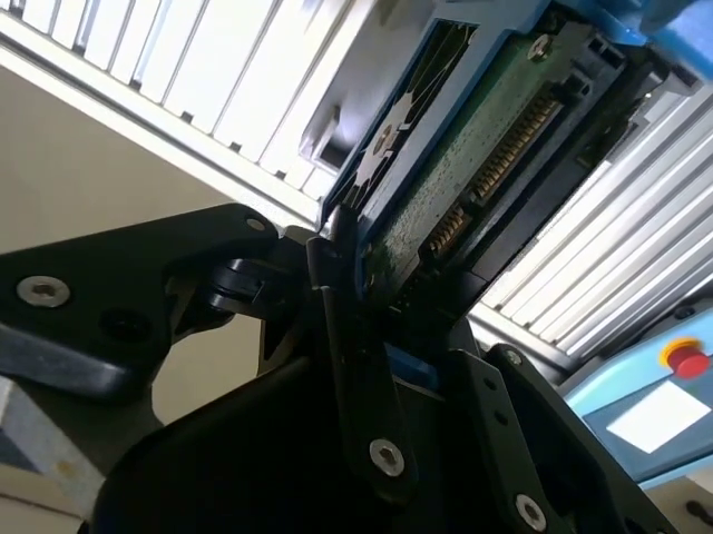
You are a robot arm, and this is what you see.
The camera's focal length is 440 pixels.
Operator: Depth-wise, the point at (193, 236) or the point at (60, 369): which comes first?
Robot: point at (60, 369)
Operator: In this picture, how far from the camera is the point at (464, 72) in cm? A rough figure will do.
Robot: 12
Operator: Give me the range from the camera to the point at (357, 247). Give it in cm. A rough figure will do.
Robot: 13
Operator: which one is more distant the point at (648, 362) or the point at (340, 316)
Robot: point at (648, 362)
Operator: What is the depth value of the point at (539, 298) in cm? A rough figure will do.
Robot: 42
